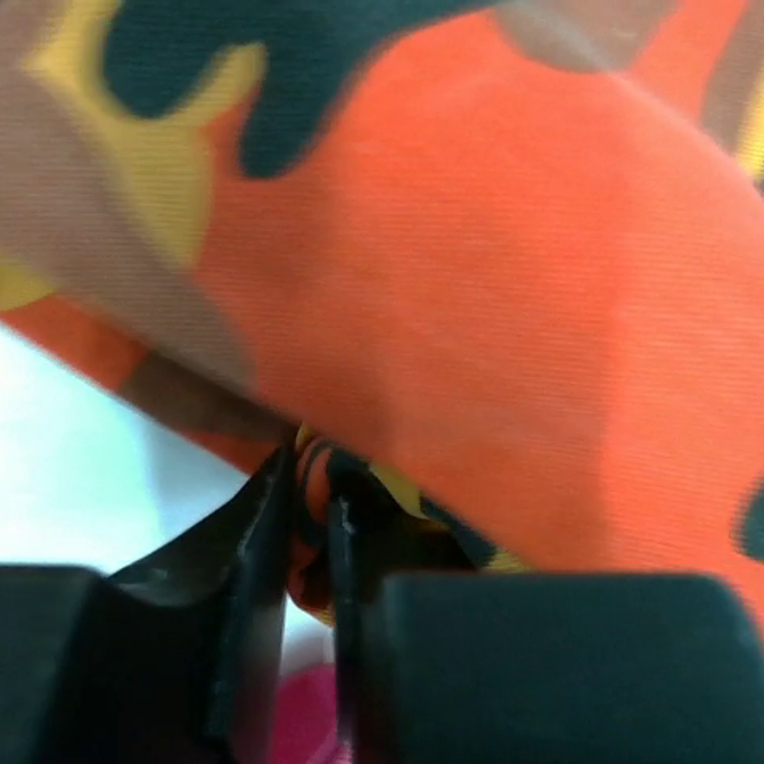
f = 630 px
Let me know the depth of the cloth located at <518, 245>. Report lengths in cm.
8.8cm
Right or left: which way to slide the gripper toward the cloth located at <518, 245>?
right
